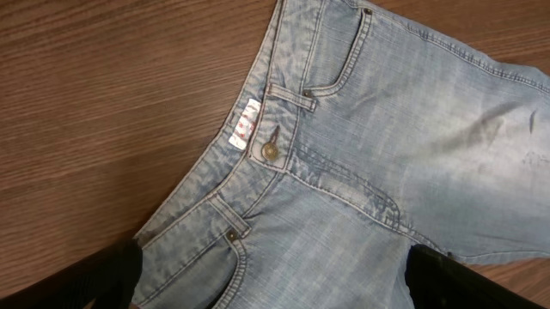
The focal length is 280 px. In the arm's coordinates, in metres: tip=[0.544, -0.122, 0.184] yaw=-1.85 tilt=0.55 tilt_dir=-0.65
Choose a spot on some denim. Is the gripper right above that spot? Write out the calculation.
Denim: at (409, 166)
Spot straight below the gripper: (233, 197)
Error right in the image ≈ 0.198 m
Error up in the image ≈ 0.034 m
Image right, in the arm's axes = (cos(yaw), sin(yaw)) = (cos(-1.85), sin(-1.85)) = (-0.276, -0.961)
Image up, in the arm's axes = (-sin(yaw), cos(yaw)) = (0.961, -0.276)
Move = error right * image right + error up * image up = 0.198 * (-0.276, -0.961) + 0.034 * (0.961, -0.276) = (-0.022, -0.200) m
Target = tip + move = (0.544, -0.122) + (-0.022, -0.200) = (0.522, -0.322) m
Distance to move = sqrt((-0.022)^2 + (-0.200)^2) = 0.201 m
Lined up (within 0.02 m)? 0.201 >= 0.02, so no
